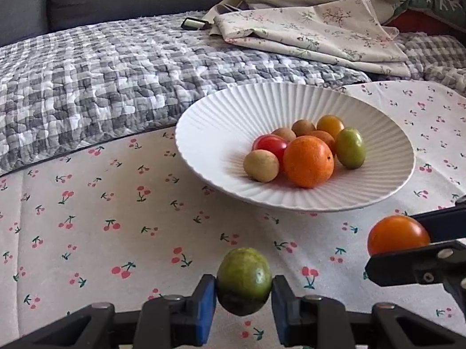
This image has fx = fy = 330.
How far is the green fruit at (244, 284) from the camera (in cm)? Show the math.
Actual size ≈ 3.1 cm
Opposite edges: (244, 247), (244, 315)
Apparent size = 315 - 247 = 68 px
Depth = focal length × actual size / apparent size = 330 × 3.1 / 68 = 15.0 cm
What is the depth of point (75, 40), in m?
0.535
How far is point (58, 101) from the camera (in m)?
0.319
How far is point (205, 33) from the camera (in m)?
0.497
